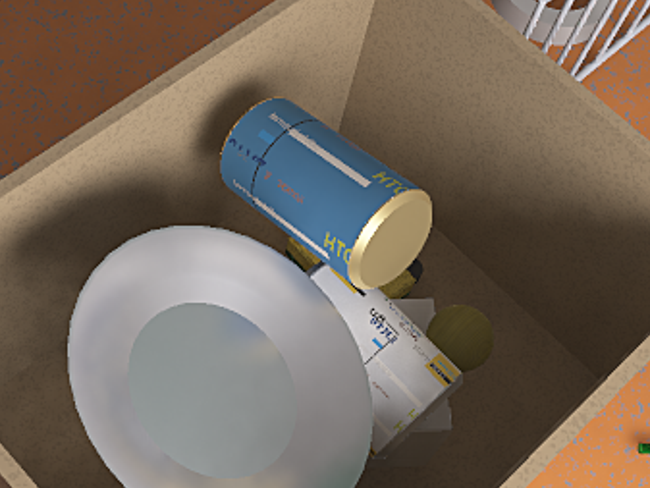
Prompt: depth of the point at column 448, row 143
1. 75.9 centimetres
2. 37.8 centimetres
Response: 1.

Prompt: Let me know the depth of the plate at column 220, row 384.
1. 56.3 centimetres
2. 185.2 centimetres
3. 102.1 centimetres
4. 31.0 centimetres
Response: 1.

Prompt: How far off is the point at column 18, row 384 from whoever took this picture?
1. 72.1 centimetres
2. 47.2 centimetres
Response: 1.

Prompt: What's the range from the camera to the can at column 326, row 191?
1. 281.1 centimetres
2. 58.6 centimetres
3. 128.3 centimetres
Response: 2.

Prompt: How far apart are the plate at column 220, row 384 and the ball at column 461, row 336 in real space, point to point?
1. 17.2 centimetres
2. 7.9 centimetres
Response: 1.

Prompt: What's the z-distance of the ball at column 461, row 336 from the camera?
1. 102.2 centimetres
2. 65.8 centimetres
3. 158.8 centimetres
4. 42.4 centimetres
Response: 2.

